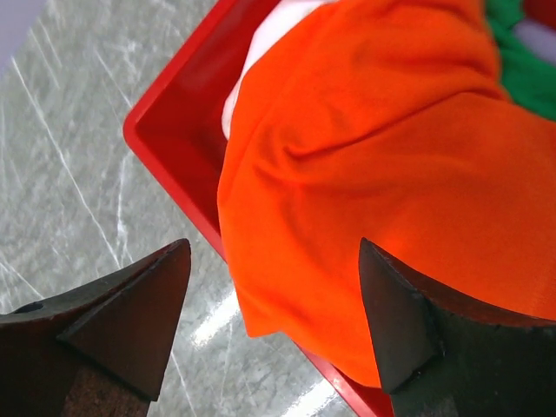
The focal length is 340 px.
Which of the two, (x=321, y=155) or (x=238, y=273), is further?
(x=238, y=273)

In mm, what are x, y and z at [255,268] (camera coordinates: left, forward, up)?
(18, 212, -38)

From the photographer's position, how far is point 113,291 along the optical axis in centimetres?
8.9

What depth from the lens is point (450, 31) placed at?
0.598 feet

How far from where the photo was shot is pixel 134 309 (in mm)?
96

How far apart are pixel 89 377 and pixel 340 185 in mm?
152

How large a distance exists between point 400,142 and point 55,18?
0.455 m

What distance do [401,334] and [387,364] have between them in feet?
0.063

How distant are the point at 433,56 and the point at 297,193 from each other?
10.6 centimetres

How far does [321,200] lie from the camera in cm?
19.8

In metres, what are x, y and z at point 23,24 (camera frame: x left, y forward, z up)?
(0.324, 0.418, 0.225)

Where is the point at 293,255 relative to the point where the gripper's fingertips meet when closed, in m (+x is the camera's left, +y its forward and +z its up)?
(-0.010, 0.052, -0.010)

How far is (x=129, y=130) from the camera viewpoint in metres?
0.290

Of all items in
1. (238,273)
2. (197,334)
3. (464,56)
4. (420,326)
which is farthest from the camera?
(197,334)

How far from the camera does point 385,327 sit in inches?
4.29

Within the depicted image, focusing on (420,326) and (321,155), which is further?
(321,155)

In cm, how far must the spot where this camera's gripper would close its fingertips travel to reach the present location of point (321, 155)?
7.4

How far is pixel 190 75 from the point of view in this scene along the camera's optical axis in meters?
0.293

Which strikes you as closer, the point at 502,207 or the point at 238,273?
the point at 502,207

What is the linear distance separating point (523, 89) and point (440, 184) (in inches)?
2.99

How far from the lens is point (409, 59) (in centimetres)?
18.8

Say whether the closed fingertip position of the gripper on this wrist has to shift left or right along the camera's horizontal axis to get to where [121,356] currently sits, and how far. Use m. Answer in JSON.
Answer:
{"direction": "left", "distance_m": 0.038}

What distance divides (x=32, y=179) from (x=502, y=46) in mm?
509

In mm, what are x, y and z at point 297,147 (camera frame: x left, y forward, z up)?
(-7, 198, 34)

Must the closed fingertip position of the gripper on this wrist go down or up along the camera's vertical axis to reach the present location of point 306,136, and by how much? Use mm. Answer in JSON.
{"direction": "up", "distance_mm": 59}

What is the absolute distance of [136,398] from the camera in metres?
0.098

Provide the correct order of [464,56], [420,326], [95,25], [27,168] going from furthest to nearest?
[27,168], [95,25], [464,56], [420,326]
